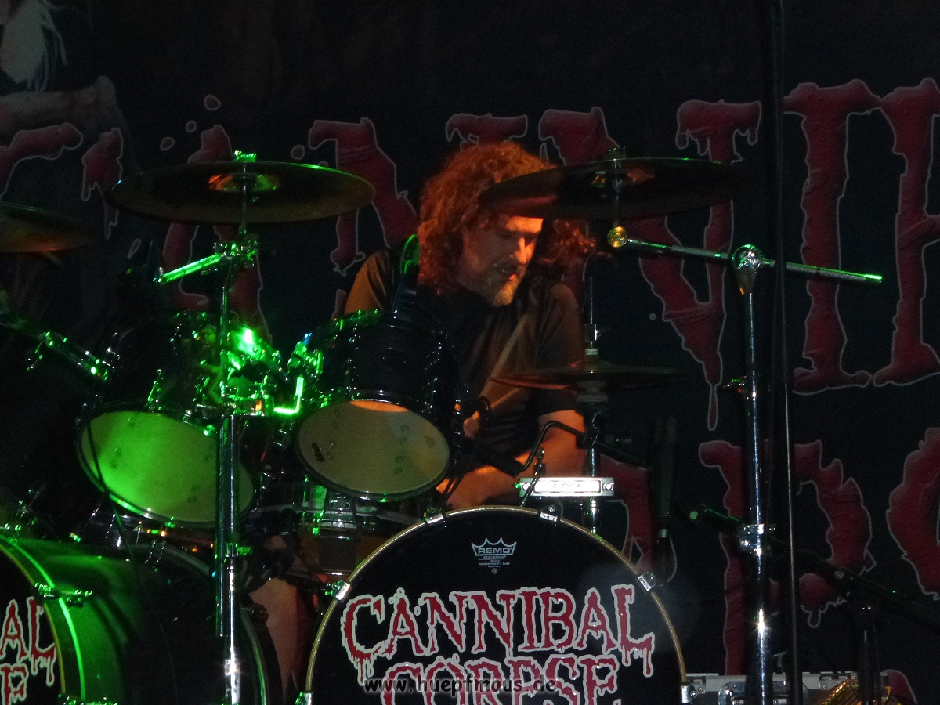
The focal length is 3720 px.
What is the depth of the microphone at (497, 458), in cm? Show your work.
Edge pixels: (461, 460), (524, 468)
True size across the view ~ 10.9 cm
Size in the image = sqrt((524 - 461)**2 + (468 - 460)**2) = 64 px
Depth = focal length * true size / size in the image = 3720 * 10.9 / 64 = 633.6 cm
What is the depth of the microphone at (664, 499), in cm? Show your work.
Edge pixels: (665, 416), (664, 582)
True size across the view ~ 28.7 cm
Size in the image = sqrt((665 - 664)**2 + (582 - 416)**2) = 166 px
Depth = focal length * true size / size in the image = 3720 * 28.7 / 166 = 643.2 cm
